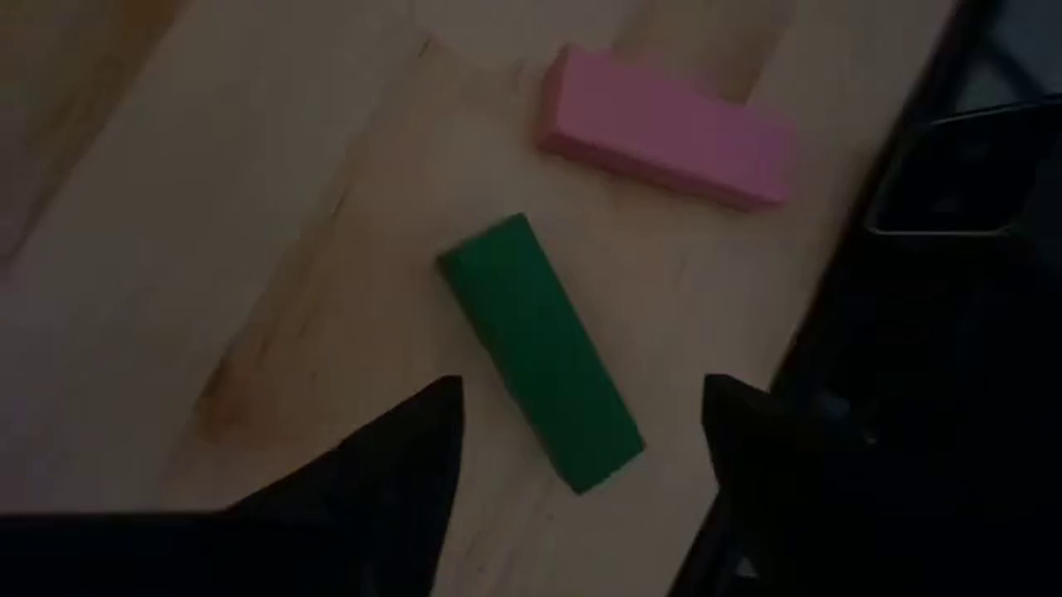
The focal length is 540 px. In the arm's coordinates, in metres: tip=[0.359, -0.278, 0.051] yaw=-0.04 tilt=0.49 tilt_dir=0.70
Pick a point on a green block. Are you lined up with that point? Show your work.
Green block: at (538, 350)
Going straight down, the gripper lands at: (529, 374)
Error right in the image: about 0.002 m
Error up in the image: about 0.006 m
Image right, in the arm's axes = (cos(yaw), sin(yaw)) = (cos(-0.04), sin(-0.04)) = (0.999, -0.040)
Image up, in the arm's axes = (-sin(yaw), cos(yaw)) = (0.040, 0.999)
Move = error right * image right + error up * image up = 0.002 * (0.999, -0.040) + 0.006 * (0.040, 0.999) = (0.002, 0.006) m
New position = tip + move = (0.359, -0.278) + (0.002, 0.006) = (0.361, -0.272) m
Length of the move = sqrt(0.002^2 + 0.006^2) = 0.006 m
Lined up (within 0.02 m)? 0.006 < 0.02, so yes
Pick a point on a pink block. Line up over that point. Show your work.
Pink block: at (666, 130)
Going straight down, the gripper lands at: (529, 374)
Error right in the image: about 0.041 m
Error up in the image: about 0.067 m
Image right, in the arm's axes = (cos(yaw), sin(yaw)) = (cos(-0.04), sin(-0.04)) = (0.999, -0.040)
Image up, in the arm's axes = (-sin(yaw), cos(yaw)) = (0.040, 0.999)
Move = error right * image right + error up * image up = 0.041 * (0.999, -0.040) + 0.067 * (0.040, 0.999) = (0.044, 0.065) m
New position = tip + move = (0.359, -0.278) + (0.044, 0.065) = (0.403, -0.213) m
Length of the move = sqrt(0.044^2 + 0.065^2) = 0.078 m
Lined up before moving (within 0.02 m)? 0.078 >= 0.02, so no
